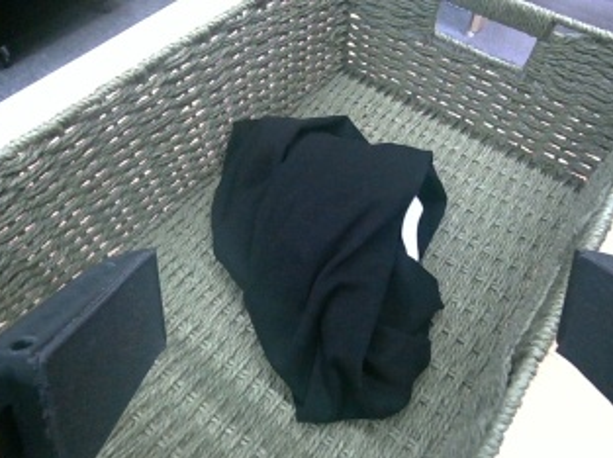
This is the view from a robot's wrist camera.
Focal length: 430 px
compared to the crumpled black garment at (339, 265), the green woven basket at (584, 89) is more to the right in this shot.
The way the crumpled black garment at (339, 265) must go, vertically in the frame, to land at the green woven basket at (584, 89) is up.
